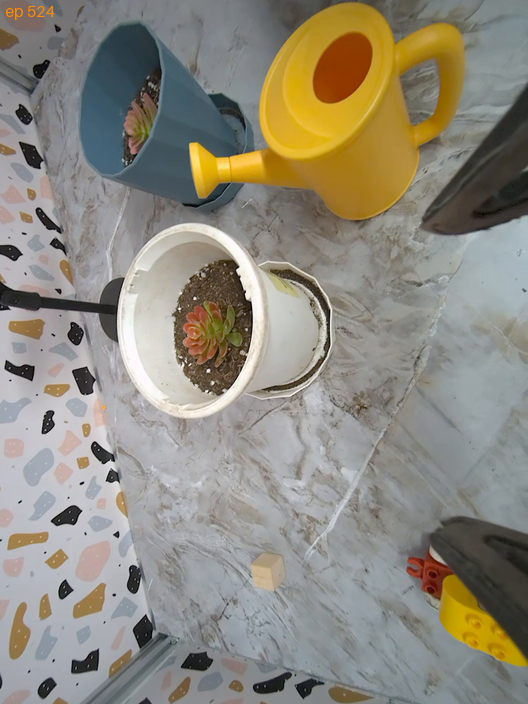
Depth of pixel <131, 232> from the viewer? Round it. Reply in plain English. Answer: Pixel <131, 232> lies at roughly 52 cm from the camera.
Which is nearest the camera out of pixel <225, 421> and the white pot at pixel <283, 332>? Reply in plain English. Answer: Measured from the camera, the closer of pixel <225, 421> and the white pot at pixel <283, 332> is the white pot at pixel <283, 332>.
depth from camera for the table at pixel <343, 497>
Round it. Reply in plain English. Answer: Seen from the camera, the table at pixel <343, 497> lies at a depth of 33 cm.
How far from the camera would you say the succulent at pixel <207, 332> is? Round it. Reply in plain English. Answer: The depth of the succulent at pixel <207, 332> is 29 cm.
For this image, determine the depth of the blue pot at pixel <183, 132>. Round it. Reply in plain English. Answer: The estimated depth of the blue pot at pixel <183, 132> from the camera is 32 cm.
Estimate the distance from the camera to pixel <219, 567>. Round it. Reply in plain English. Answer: From the viewpoint of this photo, pixel <219, 567> is 42 cm away.
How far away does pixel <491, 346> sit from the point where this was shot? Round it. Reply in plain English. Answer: Pixel <491, 346> appears at a camera distance of 26 cm.
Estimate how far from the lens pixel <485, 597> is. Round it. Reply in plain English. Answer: Pixel <485, 597> has a depth from the camera of 6 cm.
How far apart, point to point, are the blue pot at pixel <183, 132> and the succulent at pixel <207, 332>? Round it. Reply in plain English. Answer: The estimated distance from the succulent at pixel <207, 332> to the blue pot at pixel <183, 132> is 20 cm.
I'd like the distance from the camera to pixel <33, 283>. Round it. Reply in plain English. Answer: From the viewpoint of this photo, pixel <33, 283> is 60 cm away.
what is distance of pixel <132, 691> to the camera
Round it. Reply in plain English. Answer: The picture puts pixel <132, 691> at a depth of 44 cm.
